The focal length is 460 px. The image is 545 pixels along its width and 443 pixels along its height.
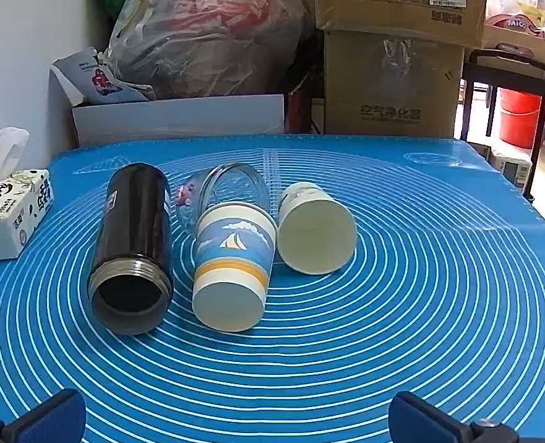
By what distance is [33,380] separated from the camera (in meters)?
0.287

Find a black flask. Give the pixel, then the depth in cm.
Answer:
(132, 245), 33.3 cm

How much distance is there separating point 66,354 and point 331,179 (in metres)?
0.391

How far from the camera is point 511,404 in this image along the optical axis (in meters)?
0.267

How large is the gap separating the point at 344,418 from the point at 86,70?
2.135 ft

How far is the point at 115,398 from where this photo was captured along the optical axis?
0.278 m

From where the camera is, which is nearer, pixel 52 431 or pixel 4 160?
pixel 52 431

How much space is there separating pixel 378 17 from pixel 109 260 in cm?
54.1

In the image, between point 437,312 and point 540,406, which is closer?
point 540,406

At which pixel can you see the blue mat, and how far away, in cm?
(300,363), 30.9 cm

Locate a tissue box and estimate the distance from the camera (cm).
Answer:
(0, 218), 41.0 cm

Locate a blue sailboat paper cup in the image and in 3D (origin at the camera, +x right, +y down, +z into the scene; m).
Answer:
(232, 264), at (-0.028, 0.030, 0.326)

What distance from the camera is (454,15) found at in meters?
0.620

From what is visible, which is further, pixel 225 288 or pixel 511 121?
pixel 511 121

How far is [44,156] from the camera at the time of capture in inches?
26.87

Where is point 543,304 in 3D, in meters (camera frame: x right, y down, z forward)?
(0.247, 0.066, 0.362)

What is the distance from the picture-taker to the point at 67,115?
768 mm

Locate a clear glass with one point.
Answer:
(232, 187)

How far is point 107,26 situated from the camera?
3.086 feet

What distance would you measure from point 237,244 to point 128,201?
121 millimetres

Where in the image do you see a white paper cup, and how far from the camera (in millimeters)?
[316, 236], 391 millimeters

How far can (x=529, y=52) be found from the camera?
757 millimetres

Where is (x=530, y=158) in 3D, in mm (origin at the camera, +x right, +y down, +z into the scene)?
(539, -146, 856)
